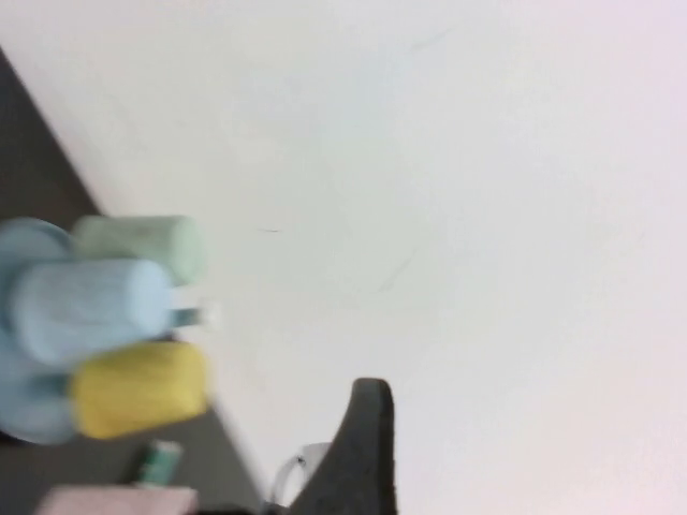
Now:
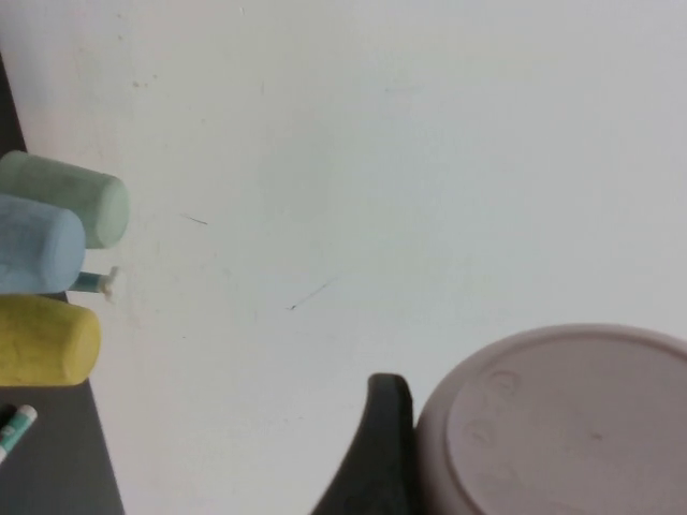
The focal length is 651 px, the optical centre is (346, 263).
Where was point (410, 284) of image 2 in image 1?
[487, 245]
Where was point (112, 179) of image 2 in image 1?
[179, 219]
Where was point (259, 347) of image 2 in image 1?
[356, 338]
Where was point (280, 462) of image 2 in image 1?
[406, 443]
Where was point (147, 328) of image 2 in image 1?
[250, 345]
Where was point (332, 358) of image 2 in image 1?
[429, 334]
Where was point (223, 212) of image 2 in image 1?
[289, 221]
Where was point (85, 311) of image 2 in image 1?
[183, 347]
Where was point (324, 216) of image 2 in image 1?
[385, 199]
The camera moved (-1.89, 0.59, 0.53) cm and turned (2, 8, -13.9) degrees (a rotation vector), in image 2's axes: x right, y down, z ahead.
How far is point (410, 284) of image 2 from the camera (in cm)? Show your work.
Match in image 1: (487, 245)
Lens distortion: small
With the camera's turn undone = (487, 245) rotated by (-2, -8, 13.9) degrees = (392, 291)
Parallax in x = 392 - 410 = -18 px
Pixels from centre = 392 - 346 = 46 px
Depth = (focal length * move right - pixels from centre * move ahead) / parallax = (651 * (-1.89) - 46 * 0.53) / (-18) = (-1230.39 - 24.38) / (-18) = -1254.77 / (-18) = 69.7 cm
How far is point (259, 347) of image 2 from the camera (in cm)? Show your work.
Match in image 1: (356, 338)
Lens distortion: small
With the camera's turn undone = (356, 338) rotated by (-2, -8, 13.9) degrees = (244, 351)
Parallax in x = 244 - 259 = -15 px
Pixels from centre = 244 - 346 = -102 px
Depth = (focal length * move right - pixels from centre * move ahead) / parallax = (651 * (-1.89) - (-102) * 0.53) / (-15) = (-1230.39 - (-54.06)) / (-15) = -1176.33 / (-15) = 78.4 cm
